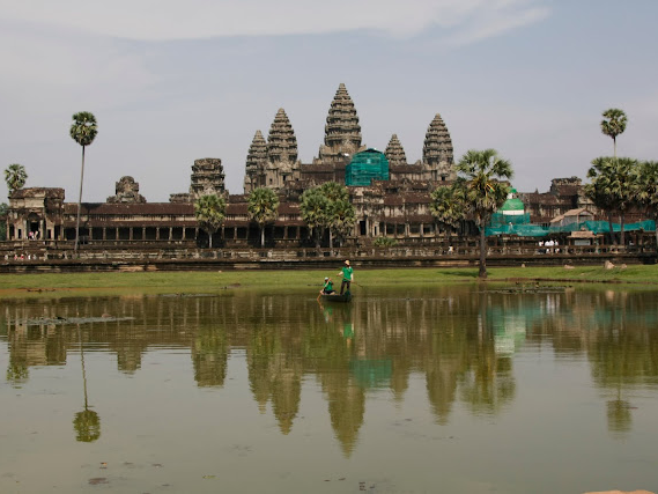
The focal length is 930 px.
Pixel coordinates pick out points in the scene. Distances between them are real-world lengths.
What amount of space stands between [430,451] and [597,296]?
102 feet

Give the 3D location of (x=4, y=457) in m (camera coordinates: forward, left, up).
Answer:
(12.52, 4.36, -2.83)

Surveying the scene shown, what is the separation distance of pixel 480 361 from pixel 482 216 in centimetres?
4599

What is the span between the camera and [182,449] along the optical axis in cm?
1280

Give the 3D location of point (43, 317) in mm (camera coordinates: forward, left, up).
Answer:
(33675, 10312, -2547)

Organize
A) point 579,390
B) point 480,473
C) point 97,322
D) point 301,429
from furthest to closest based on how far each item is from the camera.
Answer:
point 97,322 → point 579,390 → point 301,429 → point 480,473

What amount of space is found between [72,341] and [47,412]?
10125mm

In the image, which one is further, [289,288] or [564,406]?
[289,288]

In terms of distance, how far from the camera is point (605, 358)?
20.1 metres

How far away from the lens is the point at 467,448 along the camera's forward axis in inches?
487

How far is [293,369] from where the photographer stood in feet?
62.9

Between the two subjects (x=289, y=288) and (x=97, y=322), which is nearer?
(x=97, y=322)

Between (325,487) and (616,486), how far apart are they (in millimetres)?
3348

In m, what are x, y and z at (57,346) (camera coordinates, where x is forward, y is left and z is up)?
(24.18, 7.05, -2.58)

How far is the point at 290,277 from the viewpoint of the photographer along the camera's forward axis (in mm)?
64317

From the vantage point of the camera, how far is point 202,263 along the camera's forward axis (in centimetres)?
7414

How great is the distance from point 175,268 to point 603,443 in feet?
209

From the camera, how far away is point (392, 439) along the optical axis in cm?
1297

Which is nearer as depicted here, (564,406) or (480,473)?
(480,473)

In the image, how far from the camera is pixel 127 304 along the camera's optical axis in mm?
40297

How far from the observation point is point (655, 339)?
2338 cm

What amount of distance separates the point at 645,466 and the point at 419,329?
51.5ft

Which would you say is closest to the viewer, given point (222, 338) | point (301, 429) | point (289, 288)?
point (301, 429)
